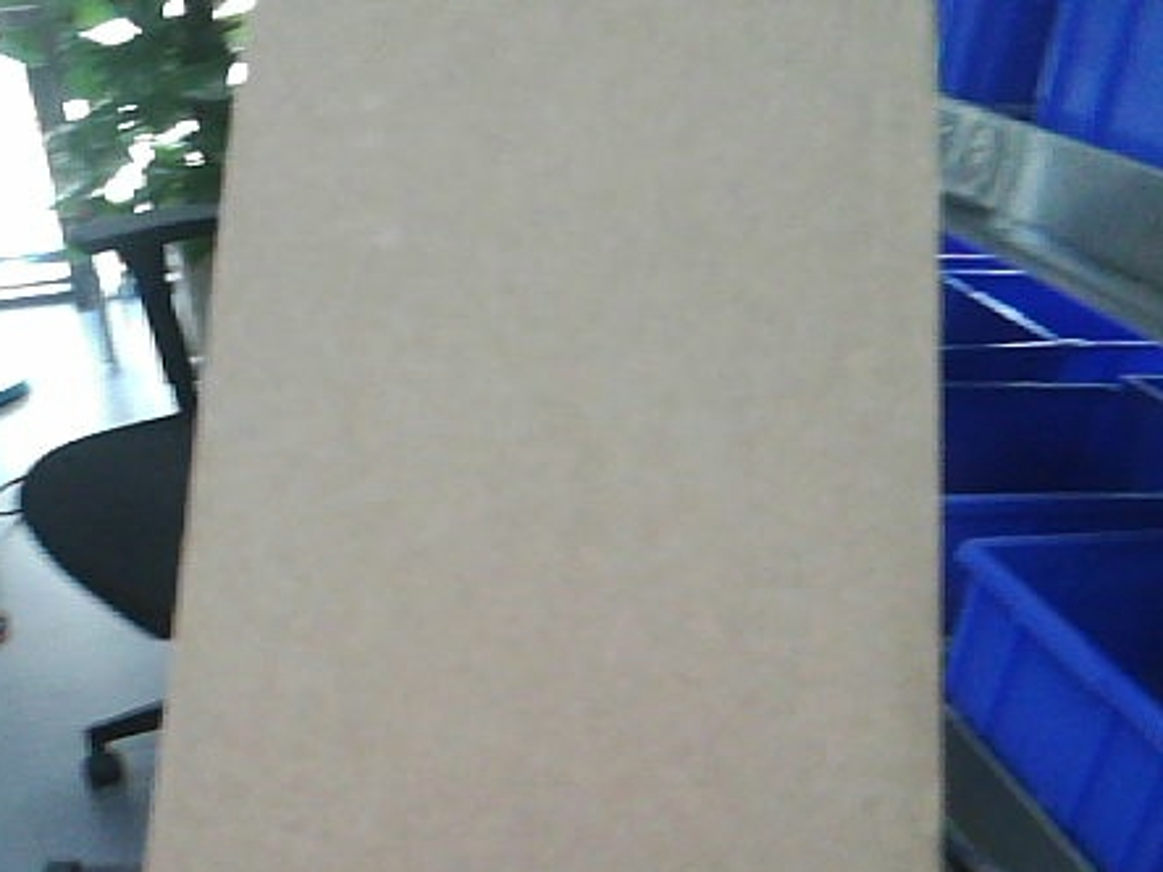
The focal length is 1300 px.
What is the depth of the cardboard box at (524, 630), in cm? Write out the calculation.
True size ≈ 4.6 cm
Endpoints: (177, 630), (941, 630)
Size in the image = 941 − 177 = 764 px
Depth = focal length × true size / size in the image = 1300 × 4.6 / 764 = 7.8 cm
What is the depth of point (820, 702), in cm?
7.8
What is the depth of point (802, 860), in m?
0.08
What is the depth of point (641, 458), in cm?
8.0
